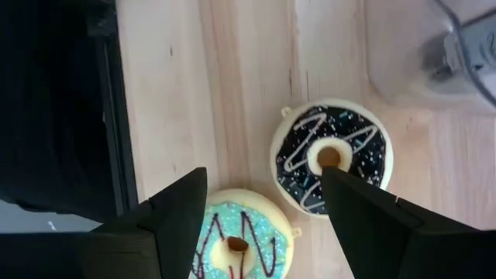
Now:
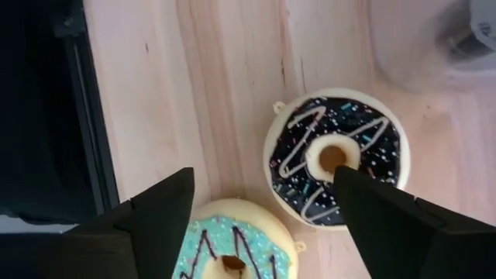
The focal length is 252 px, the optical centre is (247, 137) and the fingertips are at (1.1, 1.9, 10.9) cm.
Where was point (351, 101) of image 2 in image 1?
[347, 110]
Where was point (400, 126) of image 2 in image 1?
[386, 133]
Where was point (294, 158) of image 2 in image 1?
[298, 155]
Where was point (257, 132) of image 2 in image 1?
[265, 132]
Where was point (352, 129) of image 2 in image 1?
[347, 134]
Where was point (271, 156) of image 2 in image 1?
[278, 153]
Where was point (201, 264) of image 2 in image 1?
[210, 243]
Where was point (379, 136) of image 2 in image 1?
[369, 140]
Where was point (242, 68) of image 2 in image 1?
[255, 77]
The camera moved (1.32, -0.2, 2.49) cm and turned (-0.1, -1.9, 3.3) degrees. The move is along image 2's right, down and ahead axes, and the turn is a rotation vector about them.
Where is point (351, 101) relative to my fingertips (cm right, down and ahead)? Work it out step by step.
Match in image 1: (347, 110)
Lens distortion: small
Corrected for the turn = (347, 110) rotated by (0.1, 1.9, -3.3) degrees = (355, 103)
Disparity in x = 355 - 351 = 4 px, too small to triangulate
Depth by eye ≈ 13.3 cm
Right of the camera = (x - centre x) · depth / focal length = (351 - 247) · 13.3 / 252 = 5.5 cm
Down from the camera = (y - centre y) · depth / focal length = (101 - 137) · 13.3 / 252 = -1.9 cm
From the fingertips = (right, down, depth) - fingertips = (5.5, -1.9, 13.3) - (1.1, 1.9, 10.9) = (4.4, -3.8, 2.4) cm
Between the fingers? no
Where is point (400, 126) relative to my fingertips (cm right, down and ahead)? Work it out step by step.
Match in image 1: (386, 133)
Lens distortion: small
Corrected for the turn = (386, 133) rotated by (0.1, 1.9, -3.3) degrees = (397, 124)
Disparity in x = 397 - 400 = -3 px, too small to triangulate
Depth by eye ≈ 13.4 cm
Right of the camera = (x - centre x) · depth / focal length = (400 - 247) · 13.4 / 252 = 8.1 cm
Down from the camera = (y - centre y) · depth / focal length = (126 - 137) · 13.4 / 252 = -0.6 cm
From the fingertips = (right, down, depth) - fingertips = (8.1, -0.6, 13.4) - (1.1, 1.9, 10.9) = (7.0, -2.5, 2.5) cm
Between the fingers? no
